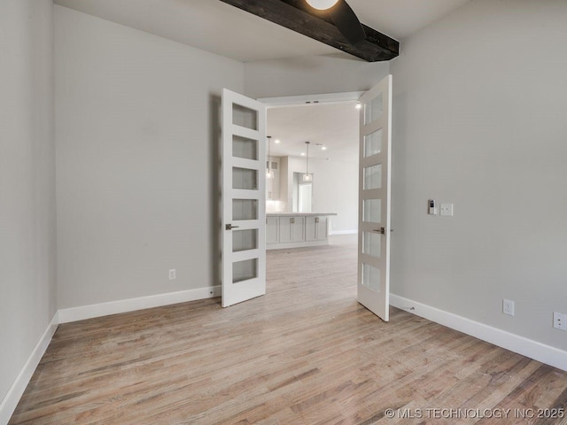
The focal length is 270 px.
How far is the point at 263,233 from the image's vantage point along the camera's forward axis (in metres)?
3.52

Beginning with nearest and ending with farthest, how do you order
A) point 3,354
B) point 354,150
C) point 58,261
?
point 3,354 → point 58,261 → point 354,150

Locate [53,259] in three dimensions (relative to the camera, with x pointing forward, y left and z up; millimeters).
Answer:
(2436, 2089, -431)

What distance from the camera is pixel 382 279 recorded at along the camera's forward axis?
2.74 metres

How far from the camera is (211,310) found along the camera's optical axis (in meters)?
2.98

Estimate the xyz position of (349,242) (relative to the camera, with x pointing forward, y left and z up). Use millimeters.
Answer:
(8969, -2208, -993)

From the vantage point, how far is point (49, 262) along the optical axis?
229cm

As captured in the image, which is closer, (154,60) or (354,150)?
(154,60)

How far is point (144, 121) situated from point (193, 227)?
1290 mm

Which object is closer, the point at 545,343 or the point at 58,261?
the point at 545,343

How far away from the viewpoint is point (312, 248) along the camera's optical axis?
7.63m

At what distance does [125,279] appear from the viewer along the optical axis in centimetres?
287

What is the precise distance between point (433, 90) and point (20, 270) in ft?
12.1

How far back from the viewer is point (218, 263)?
3445 mm

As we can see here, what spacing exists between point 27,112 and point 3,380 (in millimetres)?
1645

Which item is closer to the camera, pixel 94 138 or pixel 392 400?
pixel 392 400

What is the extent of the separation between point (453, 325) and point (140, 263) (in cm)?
327

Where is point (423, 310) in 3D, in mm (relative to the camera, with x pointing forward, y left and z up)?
(2854, -1485, -1042)

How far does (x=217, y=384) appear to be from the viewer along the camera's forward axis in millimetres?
1740

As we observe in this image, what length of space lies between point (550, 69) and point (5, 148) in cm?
363

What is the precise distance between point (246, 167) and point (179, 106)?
1041 mm

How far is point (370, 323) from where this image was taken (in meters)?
2.67

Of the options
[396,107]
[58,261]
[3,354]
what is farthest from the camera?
[396,107]
